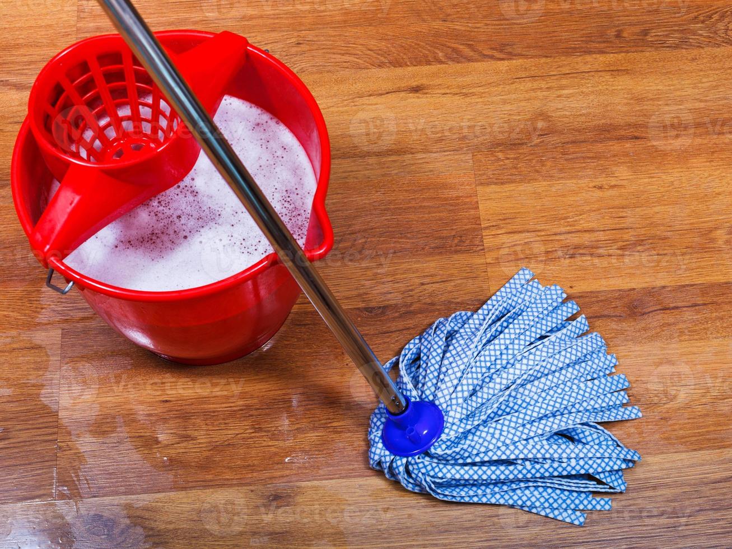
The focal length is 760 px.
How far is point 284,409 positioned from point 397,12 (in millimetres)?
616

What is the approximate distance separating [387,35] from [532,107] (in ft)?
0.78

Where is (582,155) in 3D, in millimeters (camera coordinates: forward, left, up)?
(1061, -301, 165)

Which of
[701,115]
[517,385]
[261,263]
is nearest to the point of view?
[261,263]

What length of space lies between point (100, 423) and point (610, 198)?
72cm

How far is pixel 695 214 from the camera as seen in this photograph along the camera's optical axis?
1033 millimetres

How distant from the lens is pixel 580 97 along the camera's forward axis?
43.1 inches

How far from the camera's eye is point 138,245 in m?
0.77

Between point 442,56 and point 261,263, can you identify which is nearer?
point 261,263

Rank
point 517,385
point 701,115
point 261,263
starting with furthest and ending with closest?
point 701,115, point 517,385, point 261,263

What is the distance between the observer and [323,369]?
3.08 ft

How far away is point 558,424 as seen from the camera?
0.87 m

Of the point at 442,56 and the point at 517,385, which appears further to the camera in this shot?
the point at 442,56

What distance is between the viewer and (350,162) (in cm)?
104

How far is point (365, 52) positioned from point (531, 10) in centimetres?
27

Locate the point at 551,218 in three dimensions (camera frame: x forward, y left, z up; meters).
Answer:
(1.02, -0.25, 0.07)

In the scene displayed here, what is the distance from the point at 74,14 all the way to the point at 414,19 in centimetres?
50

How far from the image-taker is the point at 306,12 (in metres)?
1.14

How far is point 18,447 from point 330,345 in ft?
1.27

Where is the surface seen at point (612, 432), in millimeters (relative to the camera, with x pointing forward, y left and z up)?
(910, -294, -189)

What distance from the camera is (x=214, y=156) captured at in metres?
0.48

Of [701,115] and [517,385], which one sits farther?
[701,115]

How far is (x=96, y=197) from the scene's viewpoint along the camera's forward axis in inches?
27.2
